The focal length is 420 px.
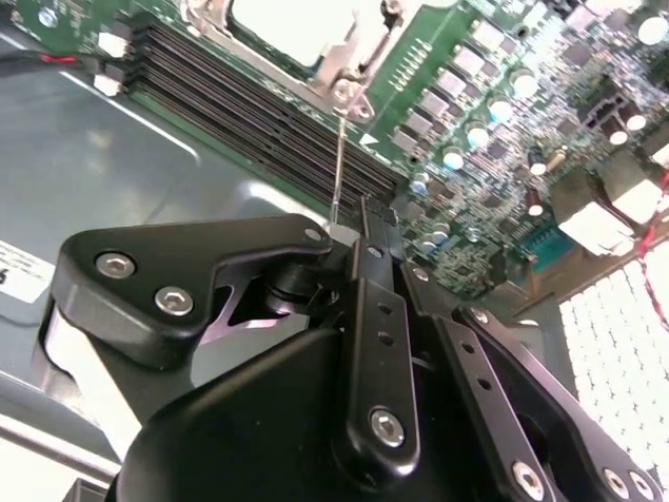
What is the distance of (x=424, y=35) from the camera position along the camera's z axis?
16.0 centimetres

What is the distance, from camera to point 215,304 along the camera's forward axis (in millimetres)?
97

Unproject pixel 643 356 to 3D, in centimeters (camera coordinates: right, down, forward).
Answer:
(10.4, 3.6, 13.9)

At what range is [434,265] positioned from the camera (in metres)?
0.236

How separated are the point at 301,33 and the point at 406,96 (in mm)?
50

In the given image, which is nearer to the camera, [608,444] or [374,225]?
[608,444]

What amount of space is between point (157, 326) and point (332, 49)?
0.448 ft

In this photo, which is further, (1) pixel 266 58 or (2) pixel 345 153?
(2) pixel 345 153

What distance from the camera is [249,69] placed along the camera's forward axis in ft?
0.607

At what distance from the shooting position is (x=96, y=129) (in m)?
0.192

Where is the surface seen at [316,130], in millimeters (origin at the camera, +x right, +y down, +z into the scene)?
(-8, -57, 197)

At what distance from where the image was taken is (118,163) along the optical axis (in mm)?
187

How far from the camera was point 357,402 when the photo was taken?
6.5cm

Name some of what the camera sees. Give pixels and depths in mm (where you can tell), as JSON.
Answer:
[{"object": "thin wire locking lever", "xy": [337, 169]}, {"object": "silvery cpu cover", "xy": [340, 78], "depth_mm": 174}]

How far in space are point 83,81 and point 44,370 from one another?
0.582 ft

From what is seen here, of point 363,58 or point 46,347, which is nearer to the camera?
point 46,347

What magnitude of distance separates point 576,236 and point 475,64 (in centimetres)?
8.0

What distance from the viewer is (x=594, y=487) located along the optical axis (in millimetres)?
75
